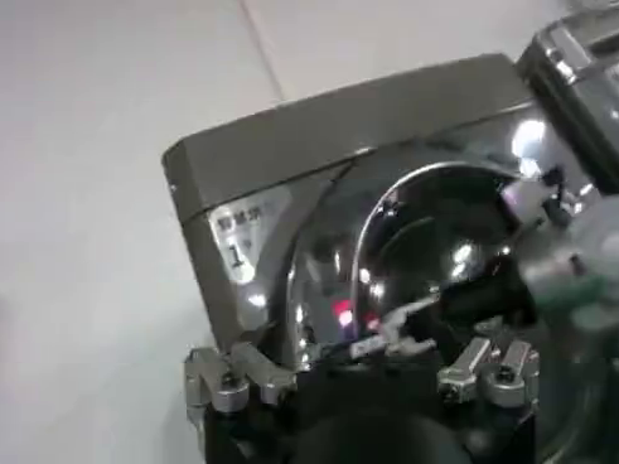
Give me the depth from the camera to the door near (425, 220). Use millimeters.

about 637 millimeters

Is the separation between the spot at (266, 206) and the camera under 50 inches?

yes

